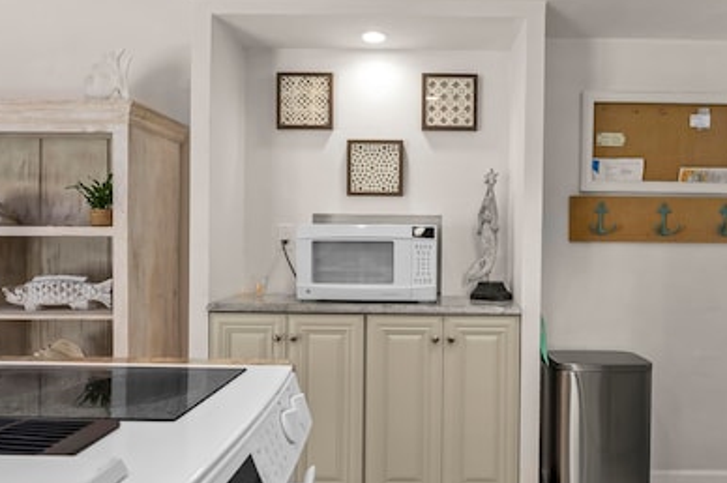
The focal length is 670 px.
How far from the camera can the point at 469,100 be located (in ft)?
10.6

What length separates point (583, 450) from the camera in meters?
2.77

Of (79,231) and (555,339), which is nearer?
(79,231)

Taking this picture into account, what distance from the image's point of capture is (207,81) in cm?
288

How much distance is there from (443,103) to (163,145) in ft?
4.23

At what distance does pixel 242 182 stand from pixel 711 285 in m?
2.34

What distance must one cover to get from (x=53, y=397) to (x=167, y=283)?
1.93 m

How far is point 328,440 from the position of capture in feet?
9.29

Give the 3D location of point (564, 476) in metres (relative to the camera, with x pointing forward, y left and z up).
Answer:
(2.79, -0.85, -0.99)

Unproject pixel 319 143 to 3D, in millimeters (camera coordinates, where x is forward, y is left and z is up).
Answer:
(3338, 208, 485)

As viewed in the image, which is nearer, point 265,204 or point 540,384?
point 540,384

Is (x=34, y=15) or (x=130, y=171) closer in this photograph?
(x=130, y=171)

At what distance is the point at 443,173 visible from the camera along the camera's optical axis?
3.28m

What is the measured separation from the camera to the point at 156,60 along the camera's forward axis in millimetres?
3249

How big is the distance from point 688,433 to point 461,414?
129cm

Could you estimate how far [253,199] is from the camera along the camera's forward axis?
3361 millimetres

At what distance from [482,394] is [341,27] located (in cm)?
167

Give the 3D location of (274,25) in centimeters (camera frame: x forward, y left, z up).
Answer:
(294, 38, 94)

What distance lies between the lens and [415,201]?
130 inches

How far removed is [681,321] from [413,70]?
1.81 metres

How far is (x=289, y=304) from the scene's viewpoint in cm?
287
